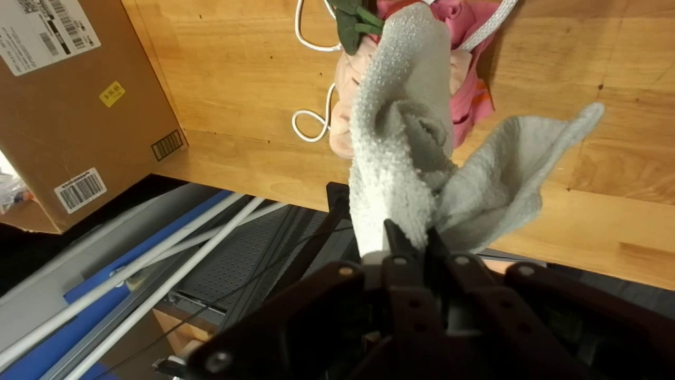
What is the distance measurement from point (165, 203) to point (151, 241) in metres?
0.208

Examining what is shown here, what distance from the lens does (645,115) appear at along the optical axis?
0.467 m

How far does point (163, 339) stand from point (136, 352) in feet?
0.306

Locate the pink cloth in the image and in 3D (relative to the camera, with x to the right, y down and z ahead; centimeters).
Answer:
(466,113), at (15.5, -9.6, 46.8)

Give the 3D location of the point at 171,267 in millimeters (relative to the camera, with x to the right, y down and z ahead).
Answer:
(-647, 291, 1490)

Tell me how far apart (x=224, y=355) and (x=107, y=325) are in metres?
1.548

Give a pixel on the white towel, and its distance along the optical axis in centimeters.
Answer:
[390,169], 16.3 centimeters

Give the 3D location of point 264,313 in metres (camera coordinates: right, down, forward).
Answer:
(-0.019, 0.031, 0.100)

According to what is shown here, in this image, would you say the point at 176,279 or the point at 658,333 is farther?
the point at 176,279

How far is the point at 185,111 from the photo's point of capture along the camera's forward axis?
816 mm

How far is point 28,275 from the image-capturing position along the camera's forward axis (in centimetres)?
110.4

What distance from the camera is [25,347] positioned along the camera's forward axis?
3.489ft

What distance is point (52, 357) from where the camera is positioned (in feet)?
4.040

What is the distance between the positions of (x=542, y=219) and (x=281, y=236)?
3.197ft

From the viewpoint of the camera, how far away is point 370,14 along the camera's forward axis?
46.4cm

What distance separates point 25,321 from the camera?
1232 mm

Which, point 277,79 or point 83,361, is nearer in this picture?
point 277,79

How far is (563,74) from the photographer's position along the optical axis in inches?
18.84

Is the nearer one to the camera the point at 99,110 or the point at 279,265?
the point at 99,110
